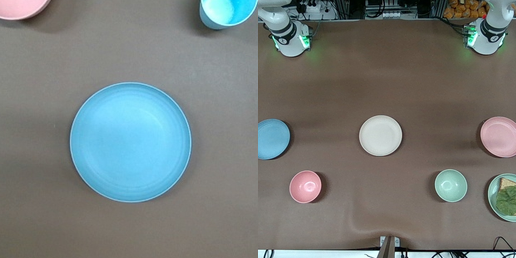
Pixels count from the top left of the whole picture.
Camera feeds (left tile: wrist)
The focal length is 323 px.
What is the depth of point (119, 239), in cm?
58.2
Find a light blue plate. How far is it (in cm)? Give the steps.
Position in the image: (131, 141)
Edge pixels: (69, 142), (191, 142)
Apparent size = 191 - 69 = 122 px
Real size ≈ 20.3 cm
Depth = focal length * real size / apparent size = 323 * 20.3 / 122 = 53.7 cm
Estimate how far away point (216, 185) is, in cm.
56.0
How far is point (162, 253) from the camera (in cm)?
58.5
